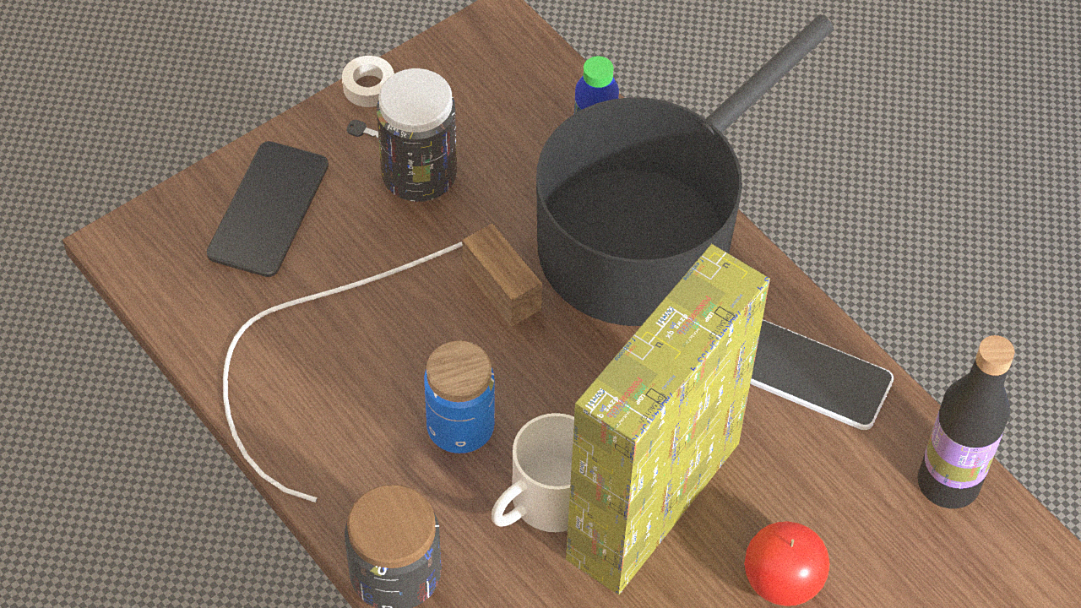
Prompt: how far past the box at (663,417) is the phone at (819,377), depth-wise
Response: Just about 1.1 feet.

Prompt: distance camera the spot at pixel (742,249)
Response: Its depth is about 7.1 feet.

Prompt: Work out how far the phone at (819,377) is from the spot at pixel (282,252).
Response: Best guess: 1.8 feet.

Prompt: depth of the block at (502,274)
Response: 6.8 feet.

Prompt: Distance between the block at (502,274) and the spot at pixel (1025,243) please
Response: Around 4.4 feet.

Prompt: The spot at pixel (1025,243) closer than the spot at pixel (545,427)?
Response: No.

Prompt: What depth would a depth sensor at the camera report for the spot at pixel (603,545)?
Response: I'd estimate 6.2 feet.

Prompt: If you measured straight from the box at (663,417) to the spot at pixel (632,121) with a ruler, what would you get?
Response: Somewhere around 1.6 feet.

